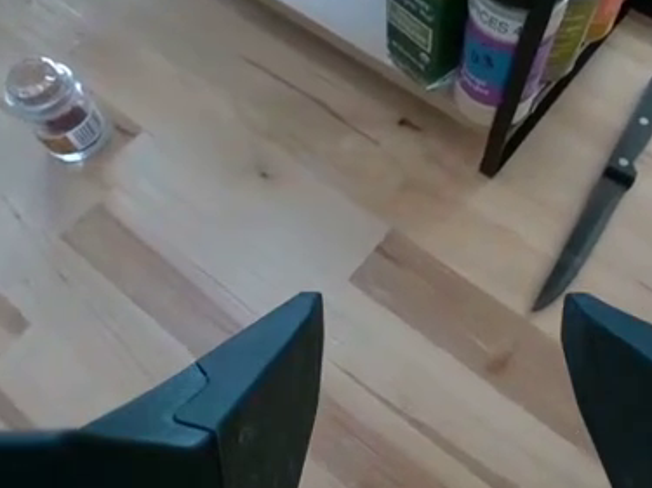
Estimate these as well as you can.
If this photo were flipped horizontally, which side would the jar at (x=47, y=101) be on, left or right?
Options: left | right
right
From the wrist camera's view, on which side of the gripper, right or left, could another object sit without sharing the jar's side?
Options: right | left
right
